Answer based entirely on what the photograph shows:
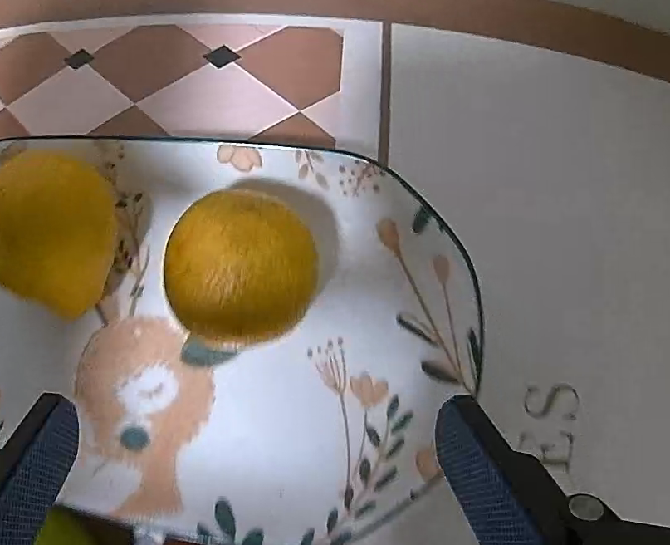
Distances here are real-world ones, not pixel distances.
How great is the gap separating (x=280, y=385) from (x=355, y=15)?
0.610ft

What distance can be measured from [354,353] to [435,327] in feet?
0.11

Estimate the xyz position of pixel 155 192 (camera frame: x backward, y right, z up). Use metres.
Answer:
(-0.209, -0.076, 0.034)

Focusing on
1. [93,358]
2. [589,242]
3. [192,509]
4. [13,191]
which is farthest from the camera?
[589,242]

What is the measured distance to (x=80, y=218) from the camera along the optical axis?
0.517 feet

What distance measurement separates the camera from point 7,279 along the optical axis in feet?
0.52

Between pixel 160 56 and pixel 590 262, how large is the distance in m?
0.24

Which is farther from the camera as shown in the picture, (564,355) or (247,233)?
(564,355)

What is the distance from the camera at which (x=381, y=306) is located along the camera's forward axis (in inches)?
8.12

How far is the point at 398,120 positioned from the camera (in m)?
0.23

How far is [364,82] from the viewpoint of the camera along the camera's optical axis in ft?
0.77

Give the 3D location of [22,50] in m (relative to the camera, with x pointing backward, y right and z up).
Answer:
(-0.238, -0.178, 0.131)

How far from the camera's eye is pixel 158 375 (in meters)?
0.20

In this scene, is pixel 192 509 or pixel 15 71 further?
pixel 15 71

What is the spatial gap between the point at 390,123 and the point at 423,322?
0.09 metres

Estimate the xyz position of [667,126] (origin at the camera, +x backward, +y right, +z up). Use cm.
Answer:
(-23.9, 19.3, 7.9)

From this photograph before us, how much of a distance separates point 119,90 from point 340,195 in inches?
5.09

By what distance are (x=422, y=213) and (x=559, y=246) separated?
3.07 inches

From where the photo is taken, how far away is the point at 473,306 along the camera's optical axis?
188 millimetres

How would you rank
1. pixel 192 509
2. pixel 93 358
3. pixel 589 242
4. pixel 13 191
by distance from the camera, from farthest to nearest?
pixel 589 242
pixel 93 358
pixel 192 509
pixel 13 191

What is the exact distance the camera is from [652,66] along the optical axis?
246mm

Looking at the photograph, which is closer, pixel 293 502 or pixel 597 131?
pixel 293 502

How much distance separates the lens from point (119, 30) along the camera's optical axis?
241mm
